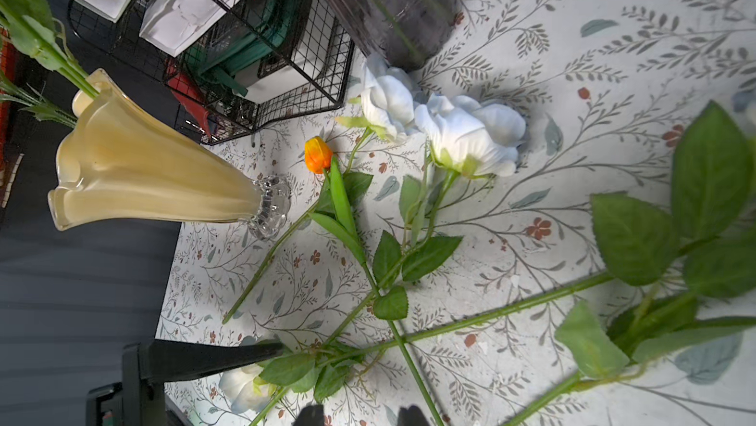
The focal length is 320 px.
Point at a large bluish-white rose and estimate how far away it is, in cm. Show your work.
Location: (475, 134)
Edges: (416, 124), (516, 148)
Apparent size = √((516 - 416)² + (148 - 124)²) = 103 px
Real size ≈ 7.8 cm
Distance = focal length × real size / apparent size = 320 × 7.8 / 103 = 24.2 cm
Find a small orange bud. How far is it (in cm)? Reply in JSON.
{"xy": [317, 154], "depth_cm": 38.0}
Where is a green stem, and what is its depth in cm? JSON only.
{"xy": [567, 384], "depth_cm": 20.1}
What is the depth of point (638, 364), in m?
0.19
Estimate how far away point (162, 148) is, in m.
0.33
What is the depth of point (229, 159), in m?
0.60
